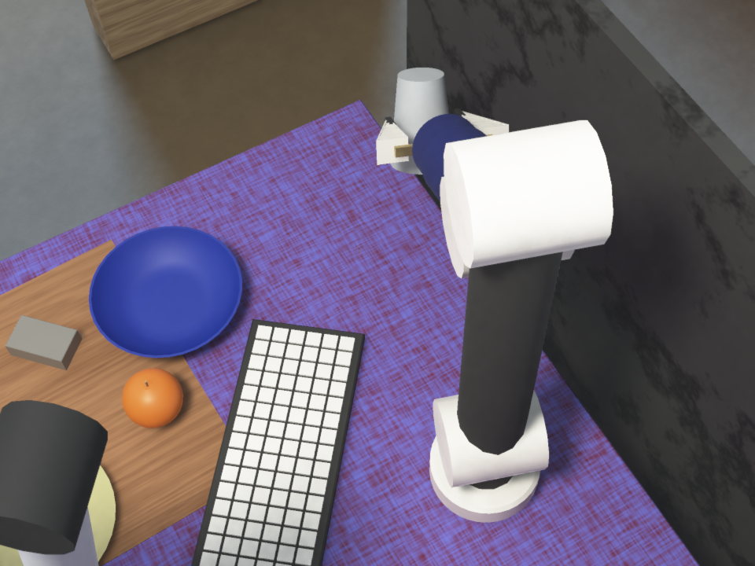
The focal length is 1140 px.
Prompt: the box located at 43,342 vs pixel 144,186, which is further away
Response: pixel 144,186

Prompt: Between the box located at 43,342 and the bowl located at 165,292, what's the distance in centimetres?
Response: 15 centimeters

Prompt: Estimate depth: the keyboard located at 281,448. Report lengths in centimetres.
Response: 122 centimeters

Prompt: What is the distance between the keyboard located at 281,448 and pixel 111,337, measured point to point in centimetres?
Response: 23 centimeters

Prompt: Let me know the depth of the bowl located at 165,292. Report lengths in centimetres.
Response: 133 centimeters

Prompt: I want to know how far pixel 142,387 is from the camera. Report lengths in centimetres.
Response: 121 centimeters

